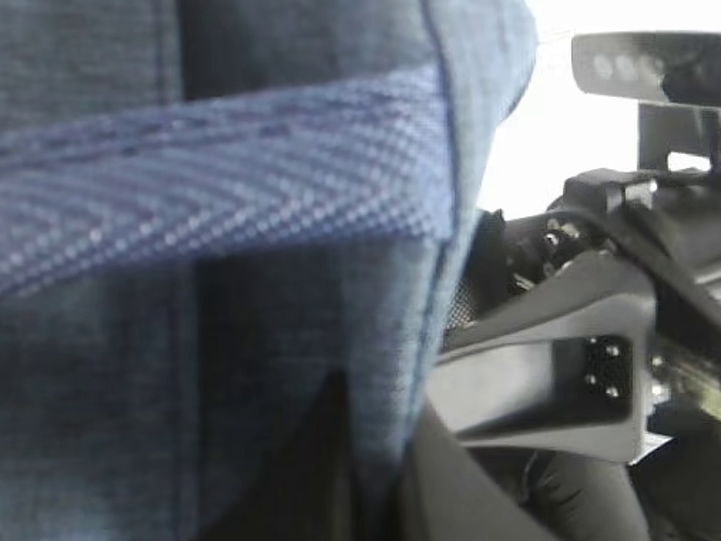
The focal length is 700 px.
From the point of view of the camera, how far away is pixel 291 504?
79 mm

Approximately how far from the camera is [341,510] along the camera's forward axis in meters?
0.08

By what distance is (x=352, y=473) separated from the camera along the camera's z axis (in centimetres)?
8.8

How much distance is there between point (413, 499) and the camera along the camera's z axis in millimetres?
81

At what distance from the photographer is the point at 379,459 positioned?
0.297 feet

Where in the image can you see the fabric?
(173, 292)

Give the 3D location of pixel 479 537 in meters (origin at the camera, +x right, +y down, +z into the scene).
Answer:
(0.012, 0.028, 0.073)

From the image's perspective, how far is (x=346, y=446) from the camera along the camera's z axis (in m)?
0.09

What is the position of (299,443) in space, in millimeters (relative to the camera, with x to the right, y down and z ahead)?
(-8, 23, 95)

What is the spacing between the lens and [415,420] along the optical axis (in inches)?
3.72

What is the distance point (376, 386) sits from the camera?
92mm
